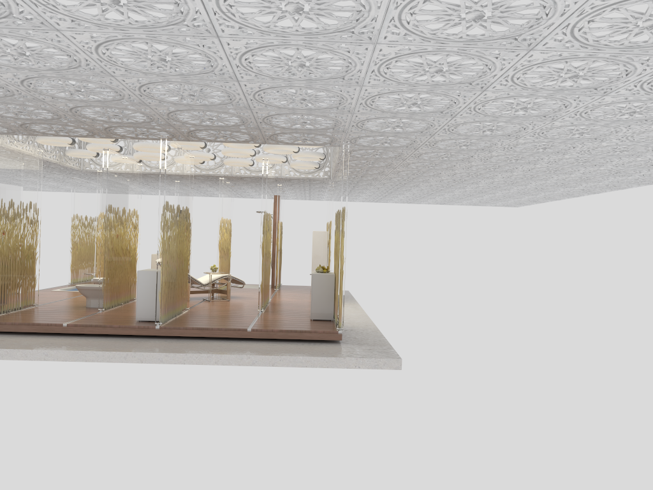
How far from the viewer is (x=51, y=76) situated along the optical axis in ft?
18.6

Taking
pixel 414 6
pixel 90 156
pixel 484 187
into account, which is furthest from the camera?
pixel 484 187

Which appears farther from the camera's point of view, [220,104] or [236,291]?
[236,291]

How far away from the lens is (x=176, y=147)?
8.33m

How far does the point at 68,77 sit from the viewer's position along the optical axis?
18.7 feet

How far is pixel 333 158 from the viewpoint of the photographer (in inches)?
528

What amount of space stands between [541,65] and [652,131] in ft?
11.3

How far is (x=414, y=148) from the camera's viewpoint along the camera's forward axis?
30.4 feet

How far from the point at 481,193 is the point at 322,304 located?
9.28m

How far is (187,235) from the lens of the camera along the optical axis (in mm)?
9248

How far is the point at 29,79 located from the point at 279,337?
4.27 m

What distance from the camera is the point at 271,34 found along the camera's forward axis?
4320 millimetres

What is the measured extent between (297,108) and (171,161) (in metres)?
2.33

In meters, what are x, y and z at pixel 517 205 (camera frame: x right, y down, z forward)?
(6.93, -1.45, 20.52)

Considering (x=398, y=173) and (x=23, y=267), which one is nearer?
(x=23, y=267)

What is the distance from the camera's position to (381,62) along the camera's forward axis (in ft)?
16.1

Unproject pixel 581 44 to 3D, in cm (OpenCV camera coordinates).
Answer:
(196, -154, 433)

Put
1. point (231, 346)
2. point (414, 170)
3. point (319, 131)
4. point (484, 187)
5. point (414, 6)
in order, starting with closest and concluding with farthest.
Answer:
1. point (414, 6)
2. point (231, 346)
3. point (319, 131)
4. point (414, 170)
5. point (484, 187)

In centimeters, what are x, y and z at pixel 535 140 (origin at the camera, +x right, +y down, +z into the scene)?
(304, -152, 823)

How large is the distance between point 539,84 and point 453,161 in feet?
16.5

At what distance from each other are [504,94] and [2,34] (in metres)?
4.64

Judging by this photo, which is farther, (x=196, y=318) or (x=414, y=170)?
(x=414, y=170)

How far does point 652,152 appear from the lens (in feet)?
29.4
